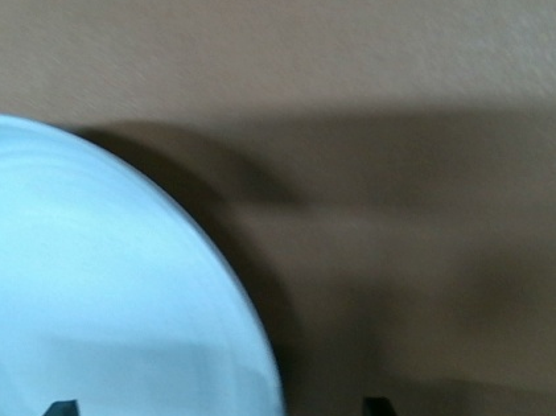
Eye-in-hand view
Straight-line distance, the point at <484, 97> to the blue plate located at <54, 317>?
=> That's roughly 0.173 m.
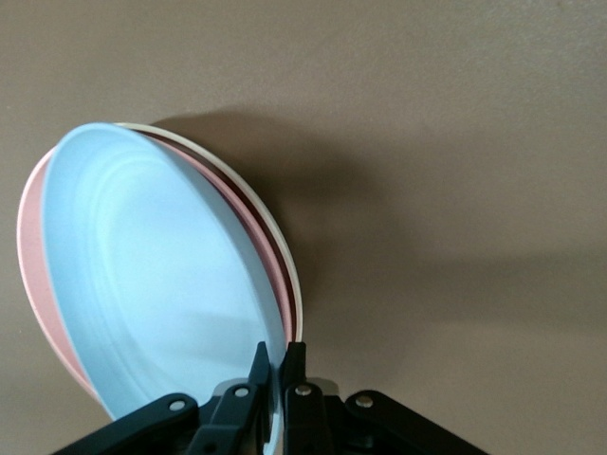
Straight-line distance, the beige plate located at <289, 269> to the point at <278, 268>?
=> That's roughly 0.010 m.
